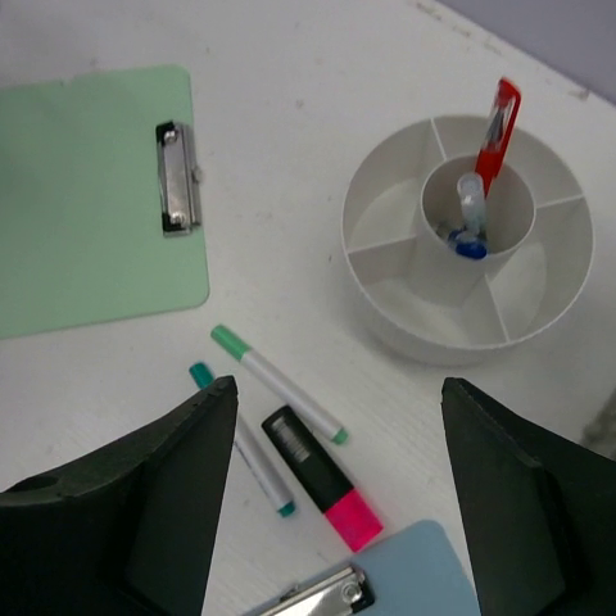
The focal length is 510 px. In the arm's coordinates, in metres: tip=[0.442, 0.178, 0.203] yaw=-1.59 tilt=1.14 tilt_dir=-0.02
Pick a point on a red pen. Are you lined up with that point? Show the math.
Red pen: pixel (496, 128)
Where the gripper would land if lowered straight down: (341, 433)
Error right in the picture ≈ 0.079 m
Error up in the picture ≈ 0.141 m
Picture right, in the arm's axes = (cos(yaw), sin(yaw)) = (cos(-1.59), sin(-1.59)) = (-0.019, -1.000)
Picture up, in the arm's axes = (-sin(yaw), cos(yaw)) = (1.000, -0.019)
Move = error right * picture right + error up * picture up = 0.079 * (-0.019, -1.000) + 0.141 * (1.000, -0.019) = (0.139, -0.082) m
New position = tip + move = (0.442, 0.178) + (0.139, -0.082) = (0.581, 0.096) m
Distance to move = sqrt(0.139^2 + (-0.082)^2) = 0.161 m
Lined up (within 0.02 m)? 0.161 >= 0.02, so no
